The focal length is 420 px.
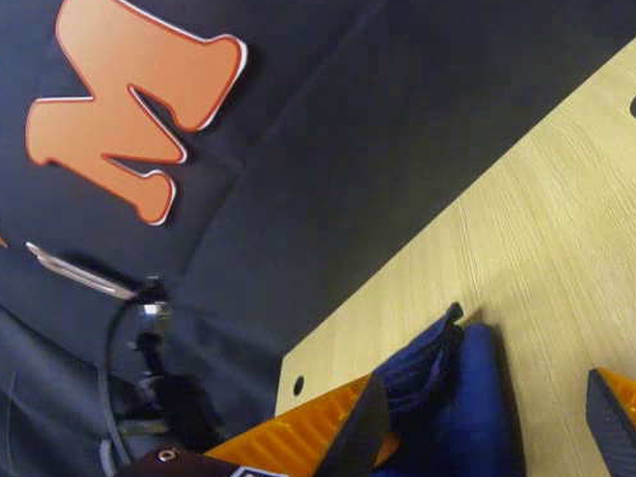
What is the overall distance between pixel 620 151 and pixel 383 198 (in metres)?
0.35

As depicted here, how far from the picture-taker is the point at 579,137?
38.2 centimetres

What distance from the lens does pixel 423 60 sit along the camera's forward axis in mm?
430

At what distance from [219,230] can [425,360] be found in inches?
16.19

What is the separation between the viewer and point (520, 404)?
30.1 cm

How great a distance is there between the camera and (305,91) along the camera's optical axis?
0.47m

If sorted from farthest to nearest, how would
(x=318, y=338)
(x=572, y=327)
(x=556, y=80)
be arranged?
(x=318, y=338) > (x=556, y=80) > (x=572, y=327)

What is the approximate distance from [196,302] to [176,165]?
13.98 inches

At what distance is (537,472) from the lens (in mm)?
245

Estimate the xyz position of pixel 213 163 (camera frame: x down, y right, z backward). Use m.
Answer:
(-0.112, -0.153, -0.558)

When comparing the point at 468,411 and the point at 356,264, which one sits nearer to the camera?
the point at 468,411

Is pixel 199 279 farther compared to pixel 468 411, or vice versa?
pixel 199 279

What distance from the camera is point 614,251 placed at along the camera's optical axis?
276 millimetres

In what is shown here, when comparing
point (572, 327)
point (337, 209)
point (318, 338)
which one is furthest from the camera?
point (318, 338)

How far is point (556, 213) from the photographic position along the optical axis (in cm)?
37.0

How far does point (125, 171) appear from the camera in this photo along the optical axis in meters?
0.56

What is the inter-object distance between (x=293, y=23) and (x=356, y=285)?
1.694 ft

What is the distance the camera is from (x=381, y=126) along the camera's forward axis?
19.94 inches

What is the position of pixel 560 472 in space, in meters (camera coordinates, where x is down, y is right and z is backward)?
(0.215, 0.160, -0.226)

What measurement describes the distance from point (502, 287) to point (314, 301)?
1.483 feet

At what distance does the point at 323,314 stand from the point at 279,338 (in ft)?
0.50

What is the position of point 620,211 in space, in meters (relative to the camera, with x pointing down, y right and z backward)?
(-0.025, 0.263, -0.287)

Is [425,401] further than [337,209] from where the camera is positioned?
No
